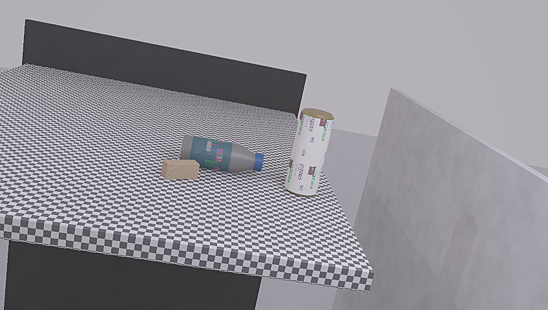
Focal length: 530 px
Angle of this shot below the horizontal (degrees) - 16°
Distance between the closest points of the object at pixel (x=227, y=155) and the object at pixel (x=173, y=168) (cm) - 1.9 centimetres
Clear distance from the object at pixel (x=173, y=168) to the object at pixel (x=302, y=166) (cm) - 14.1 centimetres
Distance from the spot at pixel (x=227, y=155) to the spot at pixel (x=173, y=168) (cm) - 9.9 centimetres
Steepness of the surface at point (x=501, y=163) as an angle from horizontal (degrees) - 90°
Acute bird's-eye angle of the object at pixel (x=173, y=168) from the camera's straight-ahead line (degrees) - 54°
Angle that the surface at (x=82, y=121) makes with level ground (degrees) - 0°
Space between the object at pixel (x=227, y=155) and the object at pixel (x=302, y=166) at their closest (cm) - 4.4 centimetres
